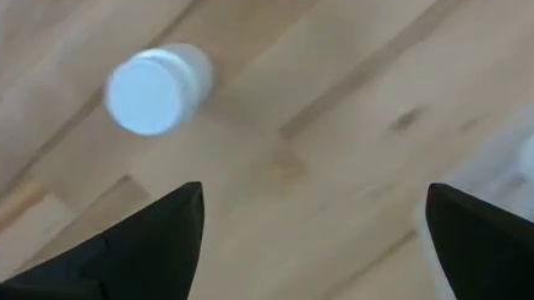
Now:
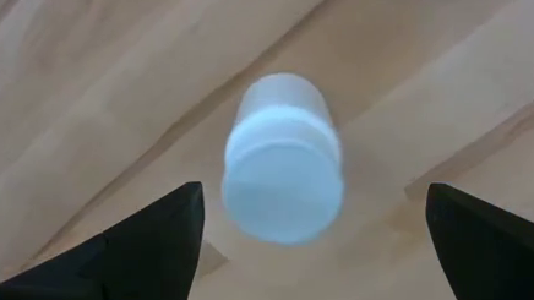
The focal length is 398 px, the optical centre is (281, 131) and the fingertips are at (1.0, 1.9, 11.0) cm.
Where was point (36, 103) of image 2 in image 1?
[5, 70]
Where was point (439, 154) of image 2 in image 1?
[301, 102]
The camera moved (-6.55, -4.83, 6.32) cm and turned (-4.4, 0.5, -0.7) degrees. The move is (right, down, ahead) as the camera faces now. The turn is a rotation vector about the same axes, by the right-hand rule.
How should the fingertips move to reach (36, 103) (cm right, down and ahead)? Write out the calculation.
Match in image 1: (5, 70)
Lens distortion: small
Without the rotation = (5, 70) rotated by (4.4, -0.5, 0.7) degrees = (-3, 34)
Parallax in y = 34 - 103 = -69 px
Pixels from centre = 34 - 131 = -97 px
Depth = (focal length · move down - pixels from centre · move ahead) / parallax = (398 · (-4.83) - (-97) · 6.32) / (-69) = (-1922.34 - (-613.04)) / (-69) = -1309.3 / (-69) = 19.0 cm
Right of the camera = (x - centre x) · depth / focal length = (36 - 281) · 19.0 / 398 = -11.7 cm
Down from the camera = (y - centre y) · depth / focal length = (103 - 131) · 19.0 / 398 = -1.3 cm
Offset = (right, down, depth) - fingertips = (-11.7, -1.3, 19.0) - (1.0, 1.9, 11.0) = (-12.7, -3.2, 8.0) cm
Between the fingers? no
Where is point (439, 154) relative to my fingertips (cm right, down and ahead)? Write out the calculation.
Match in image 1: (301, 102)
Lens distortion: small
Without the rotation = (301, 102) rotated by (4.4, -0.5, 0.7) degrees = (298, 71)
Parallax in x = 298 - 439 = -141 px
Pixels from centre = 298 - 281 = 17 px
Depth = (focal length · move right - pixels from centre · move ahead) / parallax = (398 · (-6.55) - 17 · 6.32) / (-141) = (-2606.9 - 107.44) / (-141) = -2714.34 / (-141) = 19.3 cm
Right of the camera = (x - centre x) · depth / focal length = (439 - 281) · 19.3 / 398 = 7.7 cm
Down from the camera = (y - centre y) · depth / focal length = (154 - 131) · 19.3 / 398 = 1.1 cm
Offset = (right, down, depth) - fingertips = (7.7, 1.1, 19.3) - (1.0, 1.9, 11.0) = (6.7, -0.8, 8.3) cm
Between the fingers? no
